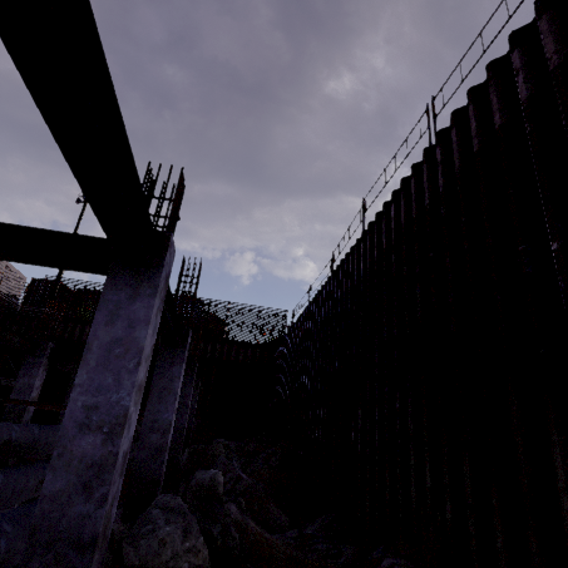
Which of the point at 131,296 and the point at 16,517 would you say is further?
the point at 16,517

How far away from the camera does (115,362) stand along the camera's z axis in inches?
168

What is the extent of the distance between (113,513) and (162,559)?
126 centimetres

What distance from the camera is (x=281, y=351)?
75.9 ft

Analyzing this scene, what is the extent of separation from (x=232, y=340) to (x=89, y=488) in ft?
71.7

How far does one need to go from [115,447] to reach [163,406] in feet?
16.5

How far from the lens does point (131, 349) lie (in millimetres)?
4345

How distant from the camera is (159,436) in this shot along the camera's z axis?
8.67m

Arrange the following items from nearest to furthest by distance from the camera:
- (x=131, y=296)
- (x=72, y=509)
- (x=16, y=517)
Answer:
1. (x=72, y=509)
2. (x=131, y=296)
3. (x=16, y=517)

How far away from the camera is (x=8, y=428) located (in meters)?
7.93

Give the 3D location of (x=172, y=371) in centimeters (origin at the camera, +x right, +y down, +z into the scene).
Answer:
(-254, 192, 912)

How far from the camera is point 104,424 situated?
4.08 m

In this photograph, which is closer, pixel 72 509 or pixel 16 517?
pixel 72 509

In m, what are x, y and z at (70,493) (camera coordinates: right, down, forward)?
(-2.00, 1.92, 3.85)

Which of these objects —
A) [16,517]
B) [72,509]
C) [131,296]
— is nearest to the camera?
[72,509]

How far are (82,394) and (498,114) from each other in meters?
6.19

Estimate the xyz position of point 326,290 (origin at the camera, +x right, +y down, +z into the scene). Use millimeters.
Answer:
(1459, 159, 14406)

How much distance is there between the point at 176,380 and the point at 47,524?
534 centimetres

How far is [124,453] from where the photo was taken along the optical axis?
4314 mm

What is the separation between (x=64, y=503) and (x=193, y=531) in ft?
7.12

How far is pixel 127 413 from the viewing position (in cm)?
414

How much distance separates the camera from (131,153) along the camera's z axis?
3189 millimetres
